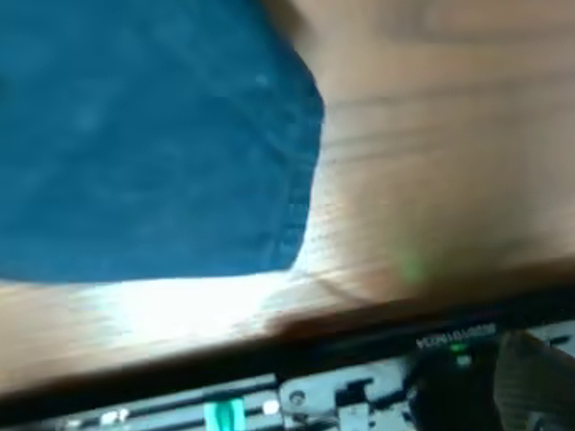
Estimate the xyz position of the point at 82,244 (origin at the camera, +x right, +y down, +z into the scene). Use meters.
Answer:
(-0.099, 0.014, 0.253)

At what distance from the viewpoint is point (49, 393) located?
30.7cm

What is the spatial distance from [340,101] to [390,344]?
0.146m

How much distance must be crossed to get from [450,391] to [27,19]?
0.890 feet

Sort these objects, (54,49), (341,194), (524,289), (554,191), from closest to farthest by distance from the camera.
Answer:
(54,49) < (341,194) < (554,191) < (524,289)

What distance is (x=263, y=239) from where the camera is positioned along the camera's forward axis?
275 mm

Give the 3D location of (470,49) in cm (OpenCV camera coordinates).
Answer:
(7.8, -7.2, 24.0)

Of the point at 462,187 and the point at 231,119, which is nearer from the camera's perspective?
the point at 231,119

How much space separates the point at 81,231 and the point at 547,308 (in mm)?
259

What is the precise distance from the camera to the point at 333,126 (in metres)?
0.247

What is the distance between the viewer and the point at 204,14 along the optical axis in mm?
206

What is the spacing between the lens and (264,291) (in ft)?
0.969

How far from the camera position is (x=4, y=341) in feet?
0.917

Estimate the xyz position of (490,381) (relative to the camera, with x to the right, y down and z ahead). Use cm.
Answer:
(10.2, 8.4, 29.4)

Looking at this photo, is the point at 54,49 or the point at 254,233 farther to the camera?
the point at 254,233

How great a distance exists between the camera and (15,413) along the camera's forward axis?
29.8cm

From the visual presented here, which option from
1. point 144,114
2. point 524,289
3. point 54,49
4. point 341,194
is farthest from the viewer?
point 524,289

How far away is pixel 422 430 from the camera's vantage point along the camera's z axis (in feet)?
1.046

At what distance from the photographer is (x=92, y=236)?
25.2 centimetres

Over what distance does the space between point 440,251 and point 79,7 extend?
21.7 centimetres

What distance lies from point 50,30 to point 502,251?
25.4 centimetres

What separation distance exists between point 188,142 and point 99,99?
0.141ft

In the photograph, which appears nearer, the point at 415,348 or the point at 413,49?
the point at 413,49
